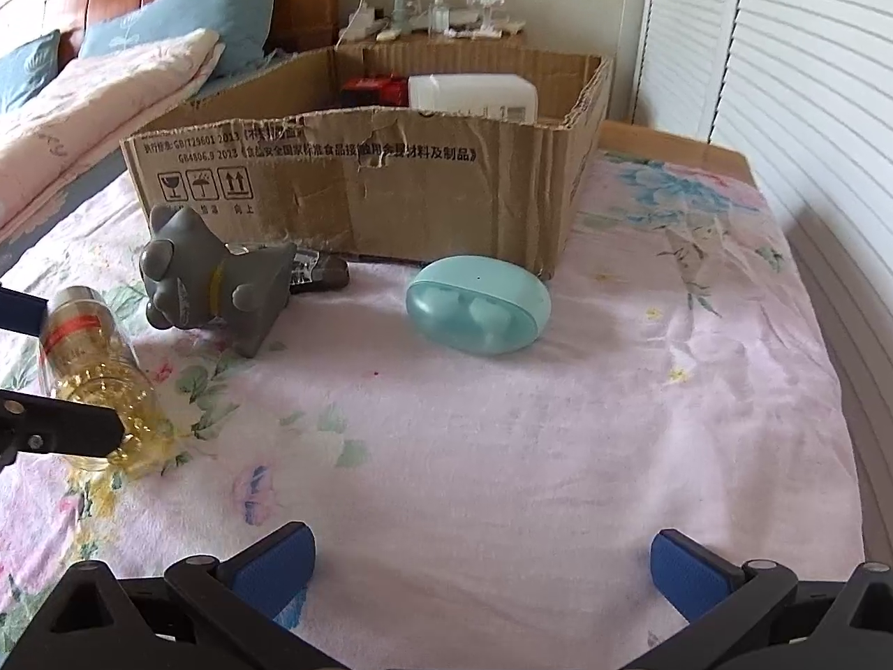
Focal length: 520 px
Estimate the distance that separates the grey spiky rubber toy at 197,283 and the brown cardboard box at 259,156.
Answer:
2.9 inches
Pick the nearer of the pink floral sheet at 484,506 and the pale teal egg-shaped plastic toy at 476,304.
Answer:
the pink floral sheet
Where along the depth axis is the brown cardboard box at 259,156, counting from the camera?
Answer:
8.3 inches
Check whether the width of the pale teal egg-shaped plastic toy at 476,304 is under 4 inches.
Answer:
yes
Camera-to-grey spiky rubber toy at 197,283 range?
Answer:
7.2 inches
